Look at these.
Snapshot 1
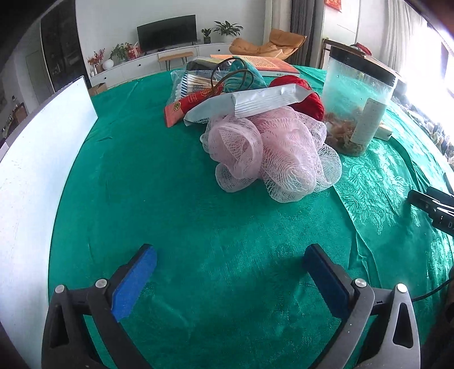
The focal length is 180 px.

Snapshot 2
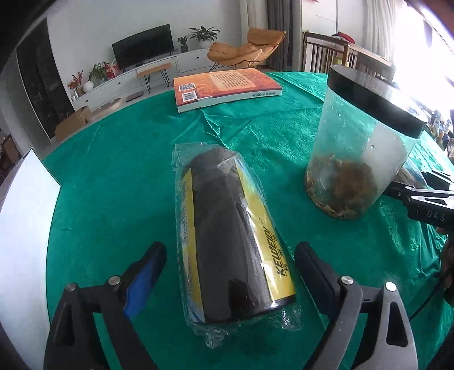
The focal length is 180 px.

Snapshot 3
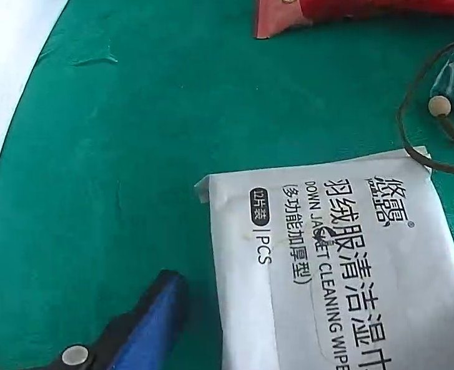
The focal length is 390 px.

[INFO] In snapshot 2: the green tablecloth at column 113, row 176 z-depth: 20.0 centimeters
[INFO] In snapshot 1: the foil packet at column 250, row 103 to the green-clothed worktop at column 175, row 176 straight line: 9.0 centimeters
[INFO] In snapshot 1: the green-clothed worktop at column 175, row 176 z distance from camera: 15.3 centimeters
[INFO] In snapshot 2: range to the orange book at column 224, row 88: 28.4 centimeters
